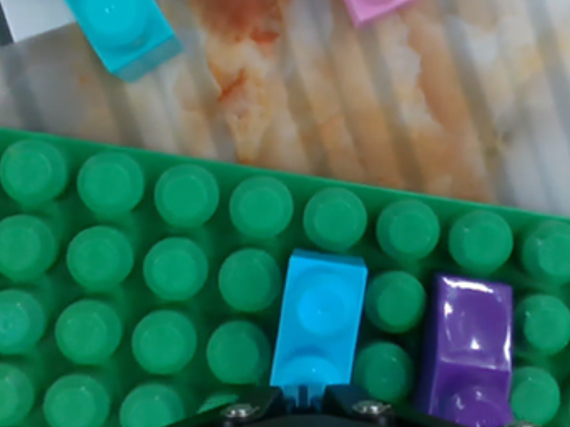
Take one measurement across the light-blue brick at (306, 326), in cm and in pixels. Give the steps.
Physical size ≈ 3.0 cm
Edges: (280, 322), (356, 334)
Apparent size = √((356 - 280)² + (334 - 322)²) = 77 px
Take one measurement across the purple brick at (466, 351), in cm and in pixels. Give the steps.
Physical size ≈ 3.5 cm
Edges: (424, 345), (511, 359)
Apparent size = √((511 - 424)² + (359 - 345)²) = 88 px
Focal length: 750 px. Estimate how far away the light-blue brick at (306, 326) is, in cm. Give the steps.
Distance = focal length × physical size / apparent size = 750 × 3.0 / 77 = 29.2 cm
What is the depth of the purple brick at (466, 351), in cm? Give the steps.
Distance = focal length × physical size / apparent size = 750 × 3.5 / 88 = 29.8 cm
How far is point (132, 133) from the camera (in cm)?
35.1
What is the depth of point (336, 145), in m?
0.36
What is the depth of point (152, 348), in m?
0.32
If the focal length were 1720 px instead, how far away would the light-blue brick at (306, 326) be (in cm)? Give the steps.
Distance = focal length × physical size / apparent size = 1720 × 3.0 / 77 = 67.0 cm
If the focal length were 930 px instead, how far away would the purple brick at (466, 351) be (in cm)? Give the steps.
Distance = focal length × physical size / apparent size = 930 × 3.5 / 88 = 37.0 cm
